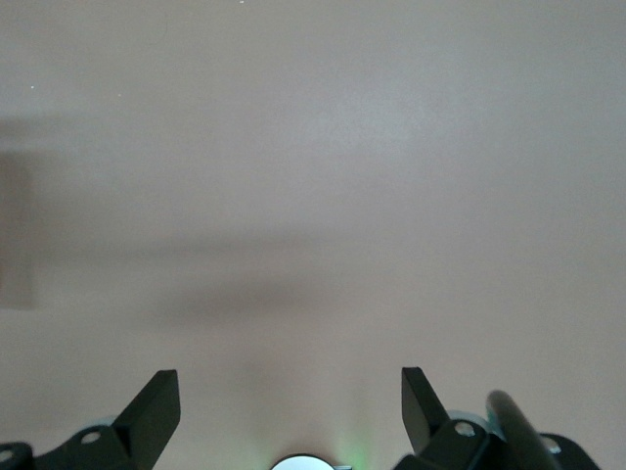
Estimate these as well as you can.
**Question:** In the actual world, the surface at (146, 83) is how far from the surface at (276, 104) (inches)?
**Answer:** 8.3 inches.

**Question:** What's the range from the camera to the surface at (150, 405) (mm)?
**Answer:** 123 millimetres.

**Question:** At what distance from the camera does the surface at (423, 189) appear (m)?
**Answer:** 0.616 metres.

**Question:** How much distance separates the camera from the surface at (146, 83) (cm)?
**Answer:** 59.9 centimetres.

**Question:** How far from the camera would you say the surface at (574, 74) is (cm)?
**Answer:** 58.4 centimetres.

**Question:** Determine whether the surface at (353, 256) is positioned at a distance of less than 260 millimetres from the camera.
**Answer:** No.

